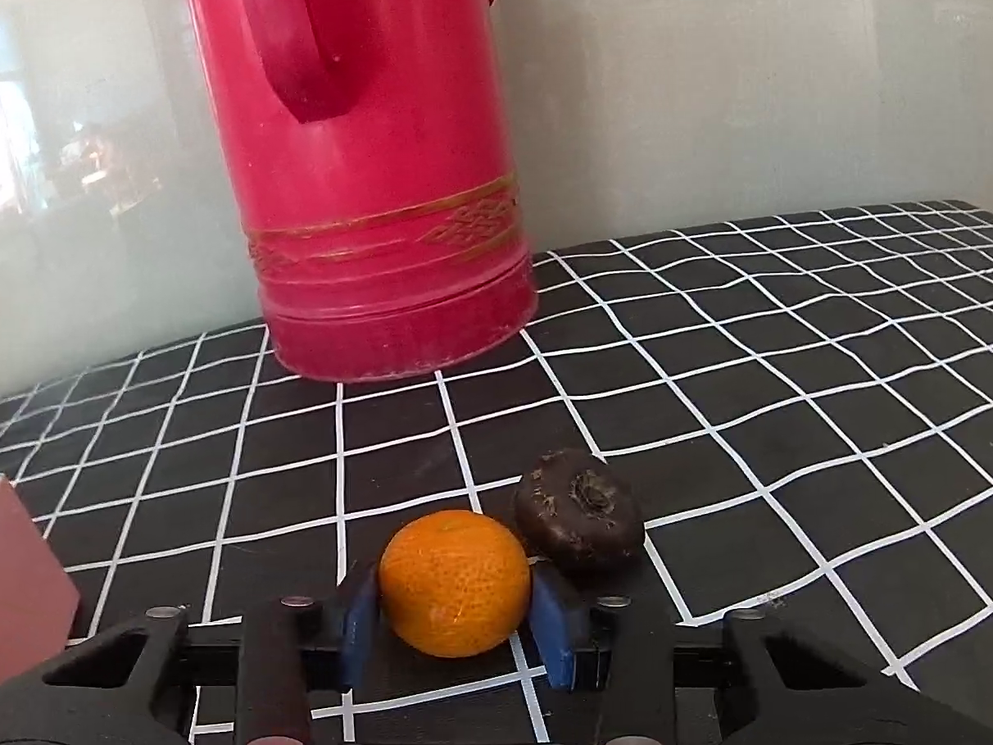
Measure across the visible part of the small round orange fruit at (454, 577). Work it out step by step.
Real span ≈ 3.5 cm
Opposite edges: (449, 510), (460, 656)
Span in pixels = √((460 − 449)² + (656 − 510)²) = 146 px
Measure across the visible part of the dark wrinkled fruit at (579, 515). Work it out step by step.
Real span ≈ 3.7 cm
Opposite edges: (532, 470), (629, 563)
Span in pixels = √((629 − 532)² + (563 − 470)²) = 134 px
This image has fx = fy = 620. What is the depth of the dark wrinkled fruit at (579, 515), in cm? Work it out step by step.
Depth = focal length × real span ÷ span in pixels = 620 × 3.7 ÷ 134 = 17.1 cm
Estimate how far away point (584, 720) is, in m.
0.13
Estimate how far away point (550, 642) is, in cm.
11.2
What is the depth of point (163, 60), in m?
0.30
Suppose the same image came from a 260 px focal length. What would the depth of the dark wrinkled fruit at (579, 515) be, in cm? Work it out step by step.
Depth = focal length × real span ÷ span in pixels = 260 × 3.7 ÷ 134 = 7.2 cm
